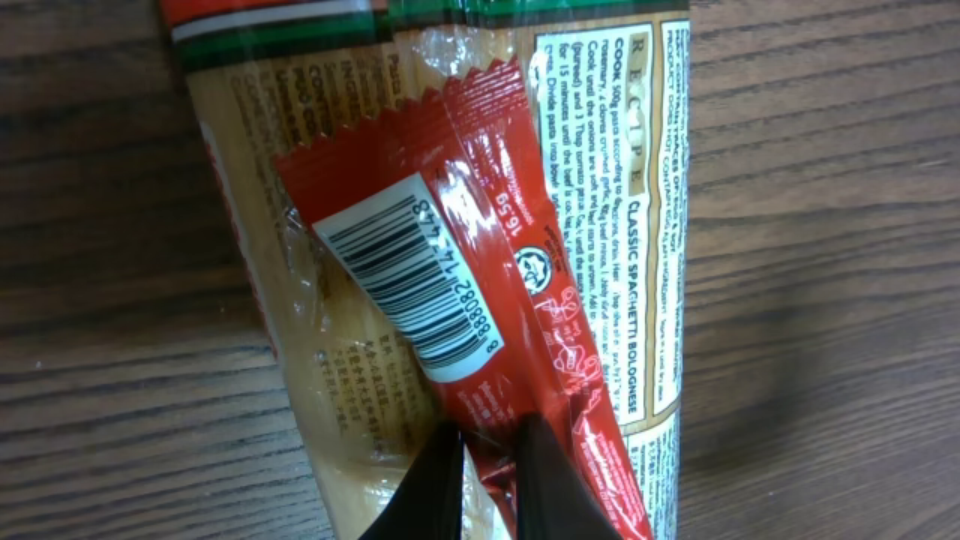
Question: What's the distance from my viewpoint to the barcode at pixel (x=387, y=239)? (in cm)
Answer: approximately 7 centimetres

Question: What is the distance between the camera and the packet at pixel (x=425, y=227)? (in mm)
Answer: approximately 68 millimetres

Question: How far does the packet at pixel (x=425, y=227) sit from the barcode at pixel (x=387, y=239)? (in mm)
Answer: approximately 5 millimetres

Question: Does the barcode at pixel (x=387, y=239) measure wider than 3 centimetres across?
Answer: nope

